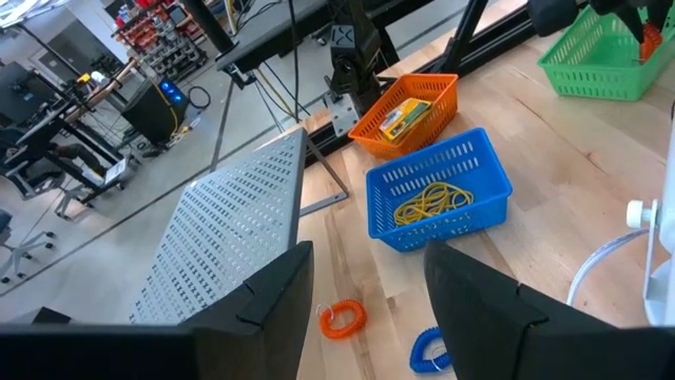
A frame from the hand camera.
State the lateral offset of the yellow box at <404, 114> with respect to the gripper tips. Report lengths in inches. right 3.3
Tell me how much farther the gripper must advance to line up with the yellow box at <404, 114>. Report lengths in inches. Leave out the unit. 16.9
